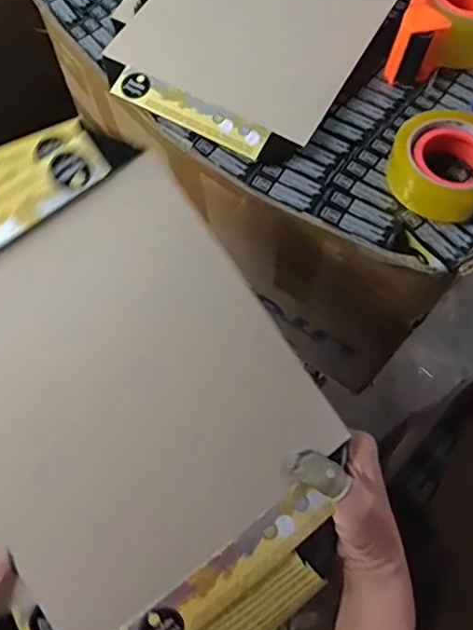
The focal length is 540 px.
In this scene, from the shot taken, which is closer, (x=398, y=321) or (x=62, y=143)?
(x=62, y=143)

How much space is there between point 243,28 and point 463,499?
2.205 feet

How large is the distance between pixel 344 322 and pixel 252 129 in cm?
30.1

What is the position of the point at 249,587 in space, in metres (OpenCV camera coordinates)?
(0.009, 0.189, 0.412)

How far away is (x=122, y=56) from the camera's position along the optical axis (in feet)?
1.831

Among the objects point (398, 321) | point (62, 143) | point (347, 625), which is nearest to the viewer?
point (62, 143)

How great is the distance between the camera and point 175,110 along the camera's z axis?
20.92 inches

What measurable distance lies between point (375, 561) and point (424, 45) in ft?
1.553

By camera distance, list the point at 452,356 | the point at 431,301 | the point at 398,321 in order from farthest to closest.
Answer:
1. the point at 452,356
2. the point at 398,321
3. the point at 431,301

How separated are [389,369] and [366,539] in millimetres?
1319

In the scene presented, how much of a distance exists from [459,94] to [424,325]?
123.1 cm

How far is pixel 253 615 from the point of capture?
426 mm

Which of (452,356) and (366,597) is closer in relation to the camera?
(366,597)

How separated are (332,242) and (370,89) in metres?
0.195

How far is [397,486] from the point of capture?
38.49 inches

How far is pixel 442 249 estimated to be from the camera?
0.500 m

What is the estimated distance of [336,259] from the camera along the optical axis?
55.5 centimetres

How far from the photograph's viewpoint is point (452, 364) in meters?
1.564

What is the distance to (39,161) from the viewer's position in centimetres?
38.4

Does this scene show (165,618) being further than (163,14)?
No

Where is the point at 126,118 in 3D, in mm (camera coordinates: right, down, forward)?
(-134, -241, 636)

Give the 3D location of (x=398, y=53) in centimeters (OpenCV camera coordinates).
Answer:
(16.8, -27.2, 53.7)

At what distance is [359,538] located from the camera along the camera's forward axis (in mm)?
411
